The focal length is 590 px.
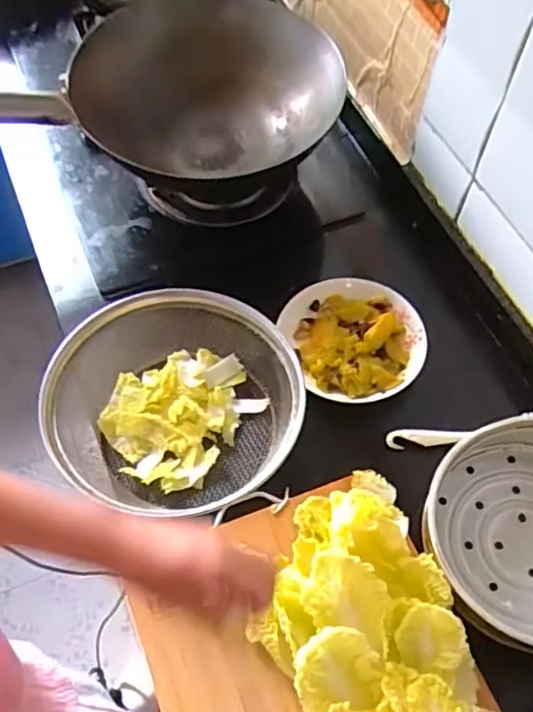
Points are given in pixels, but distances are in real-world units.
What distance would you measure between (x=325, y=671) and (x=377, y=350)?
0.38 meters

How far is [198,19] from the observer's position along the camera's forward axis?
0.91 meters

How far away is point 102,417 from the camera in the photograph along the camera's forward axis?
0.68 m

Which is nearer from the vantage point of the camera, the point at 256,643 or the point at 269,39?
the point at 256,643

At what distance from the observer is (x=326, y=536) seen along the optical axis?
1.884 feet

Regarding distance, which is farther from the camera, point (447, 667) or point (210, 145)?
point (210, 145)

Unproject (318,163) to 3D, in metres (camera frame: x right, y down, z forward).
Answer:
(0.087, -0.311, 1.039)

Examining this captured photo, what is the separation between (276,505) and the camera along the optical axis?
0.63m

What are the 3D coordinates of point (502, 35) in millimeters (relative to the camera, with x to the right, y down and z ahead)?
(234, -311, 638)

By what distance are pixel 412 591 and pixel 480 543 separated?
131mm

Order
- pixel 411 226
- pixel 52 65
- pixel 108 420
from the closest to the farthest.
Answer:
pixel 108 420 → pixel 411 226 → pixel 52 65

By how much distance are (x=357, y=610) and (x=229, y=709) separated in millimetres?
153

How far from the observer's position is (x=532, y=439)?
67.7cm

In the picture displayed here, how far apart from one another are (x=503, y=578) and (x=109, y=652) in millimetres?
948

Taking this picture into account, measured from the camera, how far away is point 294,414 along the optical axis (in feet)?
2.02

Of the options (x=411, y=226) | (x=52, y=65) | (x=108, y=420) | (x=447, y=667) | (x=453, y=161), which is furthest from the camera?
(x=52, y=65)

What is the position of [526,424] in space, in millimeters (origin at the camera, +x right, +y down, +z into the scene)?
(275, 75, 626)

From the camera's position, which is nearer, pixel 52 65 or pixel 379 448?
pixel 379 448

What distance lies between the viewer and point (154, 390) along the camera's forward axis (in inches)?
27.45

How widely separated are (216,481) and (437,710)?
325mm

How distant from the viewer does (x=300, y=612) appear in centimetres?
52.0

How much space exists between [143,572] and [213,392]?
1.013ft

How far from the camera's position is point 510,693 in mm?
648
